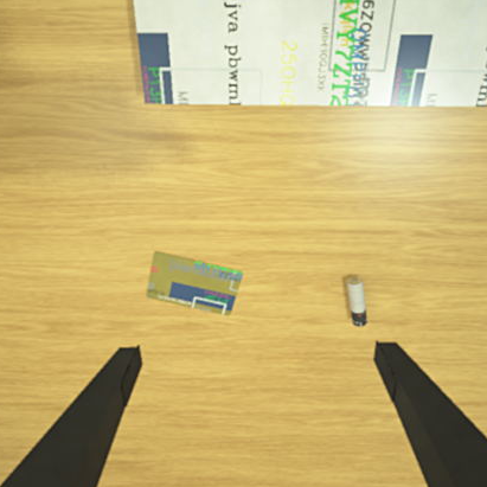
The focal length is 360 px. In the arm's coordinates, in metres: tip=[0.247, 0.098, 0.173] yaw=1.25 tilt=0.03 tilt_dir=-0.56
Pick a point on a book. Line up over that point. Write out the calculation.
Book: pixel (322, 20)
Going straight down, the gripper lands at: (255, 183)
Offset right in the image ≈ 0.046 m
Offset up in the image ≈ 0.118 m
Image right, in the arm's axes = (cos(yaw), sin(yaw)) = (cos(1.25), sin(1.25)) = (0.315, 0.949)
Image up, in the arm's axes = (-sin(yaw), cos(yaw)) = (-0.949, 0.315)
Move = offset right × image right + offset up × image up = 0.046 × (0.315, 0.949) + 0.118 × (-0.949, 0.315) = (-0.097, 0.081) m
Goal = tip + move = (0.247, 0.098) + (-0.097, 0.081) = (0.150, 0.179) m
Distance to move = √((-0.097)² + 0.081²) = 0.126 m
Lined up already (within 0.02 m)? 0.126 ≥ 0.02, so no
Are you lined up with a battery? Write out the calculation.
Battery: pixel (357, 301)
Going straight down, the gripper lands at: (255, 183)
Offset right in the image ≈ 0.093 m
Offset up in the image ≈ -0.113 m
Image right, in the arm's axes = (cos(yaw), sin(yaw)) = (cos(1.25), sin(1.25)) = (0.315, 0.949)
Image up, in the arm's axes = (-sin(yaw), cos(yaw)) = (-0.949, 0.315)
Move = offset right × image right + offset up × image up = 0.093 × (0.315, 0.949) + (-0.113) × (-0.949, 0.315) = (0.137, 0.053) m
Goal = tip + move = (0.247, 0.098) + (0.137, 0.053) = (0.384, 0.151) m
Distance to move = √(0.137² + 0.053²) = 0.147 m
Lined up (within 0.02 m)? 0.147 ≥ 0.02, so no
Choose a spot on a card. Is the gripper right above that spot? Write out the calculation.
Card: pixel (193, 283)
Going straight down, the gripper lands at: (255, 183)
Offset right in the image ≈ -0.062 m
Offset up in the image ≈ -0.100 m
Image right, in the arm's axes = (cos(yaw), sin(yaw)) = (cos(1.25), sin(1.25)) = (0.315, 0.949)
Image up, in the arm's axes = (-sin(yaw), cos(yaw)) = (-0.949, 0.315)
Move = offset right × image right + offset up × image up = -0.062 × (0.315, 0.949) + (-0.100) × (-0.949, 0.315) = (0.075, -0.090) m
Goal = tip + move = (0.247, 0.098) + (0.075, -0.090) = (0.322, 0.008) m
Distance to move = √(0.075² + (-0.090)²) = 0.117 m
Lined up (within 0.02 m)? 0.117 ≥ 0.02, so no
